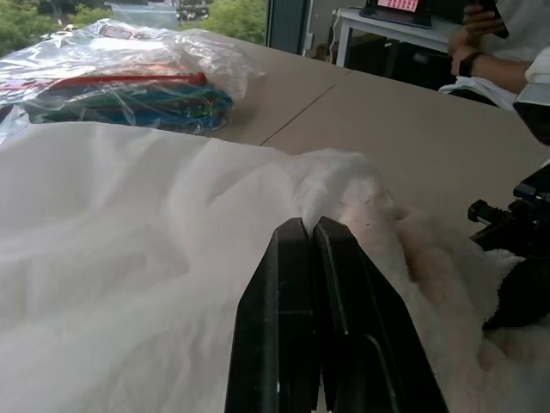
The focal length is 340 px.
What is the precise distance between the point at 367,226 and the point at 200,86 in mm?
337

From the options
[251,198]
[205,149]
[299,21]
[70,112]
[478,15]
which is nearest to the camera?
[251,198]

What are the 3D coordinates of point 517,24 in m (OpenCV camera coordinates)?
(0.615, -0.465, 0.860)

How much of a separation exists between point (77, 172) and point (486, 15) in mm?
1029

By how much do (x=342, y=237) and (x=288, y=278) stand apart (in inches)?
0.70

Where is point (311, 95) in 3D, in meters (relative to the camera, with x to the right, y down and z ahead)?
(0.053, -0.164, 0.499)

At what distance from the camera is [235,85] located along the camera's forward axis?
45.9 centimetres

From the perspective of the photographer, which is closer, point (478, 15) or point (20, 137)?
point (20, 137)

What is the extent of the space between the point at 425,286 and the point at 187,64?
38.6 cm

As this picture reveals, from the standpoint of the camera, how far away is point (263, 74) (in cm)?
53.5

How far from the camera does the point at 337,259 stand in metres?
0.071

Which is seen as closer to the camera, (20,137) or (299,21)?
(20,137)

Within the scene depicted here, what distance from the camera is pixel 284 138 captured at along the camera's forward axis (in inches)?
15.45

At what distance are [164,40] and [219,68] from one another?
97 mm

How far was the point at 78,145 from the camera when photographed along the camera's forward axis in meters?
0.248

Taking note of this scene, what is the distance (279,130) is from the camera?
410mm

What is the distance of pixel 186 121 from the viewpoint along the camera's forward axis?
37.3 cm

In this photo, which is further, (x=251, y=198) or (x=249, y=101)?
(x=249, y=101)

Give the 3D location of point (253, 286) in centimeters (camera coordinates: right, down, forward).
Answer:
(-0.4, 1.6, 6.9)

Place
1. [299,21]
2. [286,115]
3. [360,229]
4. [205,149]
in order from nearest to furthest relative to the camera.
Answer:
[360,229] < [205,149] < [286,115] < [299,21]

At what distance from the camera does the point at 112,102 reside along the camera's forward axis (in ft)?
1.106

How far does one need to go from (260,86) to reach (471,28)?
2.342 feet

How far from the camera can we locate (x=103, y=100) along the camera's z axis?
33.5cm
